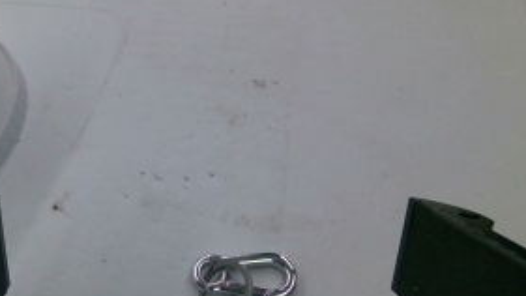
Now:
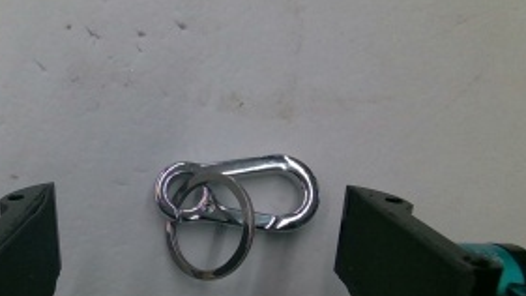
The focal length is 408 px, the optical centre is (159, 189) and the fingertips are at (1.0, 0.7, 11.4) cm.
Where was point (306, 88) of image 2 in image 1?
[289, 214]
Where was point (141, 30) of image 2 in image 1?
[187, 177]
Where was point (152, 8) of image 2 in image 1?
[194, 164]
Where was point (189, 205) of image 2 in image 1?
[214, 280]
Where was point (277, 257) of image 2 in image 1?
out of view
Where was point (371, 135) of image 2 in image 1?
[331, 244]
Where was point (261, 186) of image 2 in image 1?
[259, 272]
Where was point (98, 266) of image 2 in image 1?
out of view
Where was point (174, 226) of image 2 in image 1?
[204, 294]
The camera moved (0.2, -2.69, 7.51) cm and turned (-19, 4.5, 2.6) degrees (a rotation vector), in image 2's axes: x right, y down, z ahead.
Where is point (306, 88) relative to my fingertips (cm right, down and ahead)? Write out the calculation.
Same point in image 1: (289, 214)
Lens distortion: small
With the camera's turn undone = (289, 214) rotated by (19, -4.5, -2.6) degrees = (256, 71)
Shift in x = 256 - 306 = -50 px
Pixels from centre = 256 - 159 = 97 px
Depth = (focal length · move right - pixels from centre · move ahead) / shift = (408 · 0.2 - 97 · 7.51) / (-50) = (81.6 - 728.47) / (-50) = -646.87 / (-50) = 12.9 cm
Right of the camera = (x - centre x) · depth / focal length = (306 - 159) · 12.9 / 408 = 4.6 cm
Down from the camera = (y - centre y) · depth / focal length = (88 - 189) · 12.9 / 408 = -3.2 cm
Offset = (right, down, depth) - fingertips = (4.6, -3.2, 12.9) - (1.0, 0.7, 11.4) = (3.6, -3.9, 1.5) cm
Would the fingertips close on that exact spot? no
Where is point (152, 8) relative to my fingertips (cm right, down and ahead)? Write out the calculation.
Same point in image 1: (194, 164)
Lens distortion: small, but the point shifts too little to triangulate reliably
Depth ≈ 13.8 cm
Right of the camera = (x - centre x) · depth / focal length = (152 - 159) · 13.8 / 408 = -0.2 cm
Down from the camera = (y - centre y) · depth / focal length = (8 - 189) · 13.8 / 408 = -6.1 cm
Offset = (right, down, depth) - fingertips = (-0.2, -6.1, 13.8) - (1.0, 0.7, 11.4) = (-1.2, -6.8, 2.4) cm
Would the fingertips close on that exact spot? no
